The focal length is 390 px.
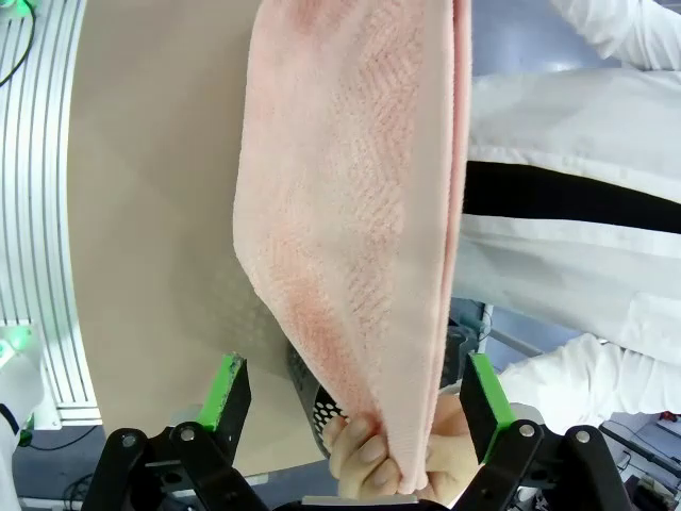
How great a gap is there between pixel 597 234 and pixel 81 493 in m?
2.221

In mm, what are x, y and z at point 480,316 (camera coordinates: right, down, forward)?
(792, 309, 2099)

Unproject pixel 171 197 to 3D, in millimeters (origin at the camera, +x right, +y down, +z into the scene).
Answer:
(-247, -94, 515)

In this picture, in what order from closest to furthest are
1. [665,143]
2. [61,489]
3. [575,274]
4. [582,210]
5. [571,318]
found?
[665,143] → [582,210] → [575,274] → [571,318] → [61,489]

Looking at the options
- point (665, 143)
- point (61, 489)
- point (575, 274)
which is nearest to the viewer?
point (665, 143)

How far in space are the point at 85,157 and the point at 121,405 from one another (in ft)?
1.308

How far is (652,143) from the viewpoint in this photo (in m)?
0.331

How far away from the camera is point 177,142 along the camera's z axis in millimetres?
500

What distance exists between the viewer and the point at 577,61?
2.067 m

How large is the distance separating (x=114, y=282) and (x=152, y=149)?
0.667 feet

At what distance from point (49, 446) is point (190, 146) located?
1.695m

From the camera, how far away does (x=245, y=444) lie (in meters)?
0.652

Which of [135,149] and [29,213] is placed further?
[29,213]

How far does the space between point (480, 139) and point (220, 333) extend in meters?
0.520

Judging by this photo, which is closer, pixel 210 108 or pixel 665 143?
pixel 665 143

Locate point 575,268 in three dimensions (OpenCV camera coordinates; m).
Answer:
(0.319, 0.008, 0.461)

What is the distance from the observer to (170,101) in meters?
0.481

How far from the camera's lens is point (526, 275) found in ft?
1.798

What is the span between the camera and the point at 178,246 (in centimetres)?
53.5

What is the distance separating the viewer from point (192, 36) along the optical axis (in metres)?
0.468

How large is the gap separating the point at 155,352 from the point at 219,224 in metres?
0.230

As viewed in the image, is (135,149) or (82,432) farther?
(82,432)

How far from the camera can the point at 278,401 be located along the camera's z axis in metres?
0.660
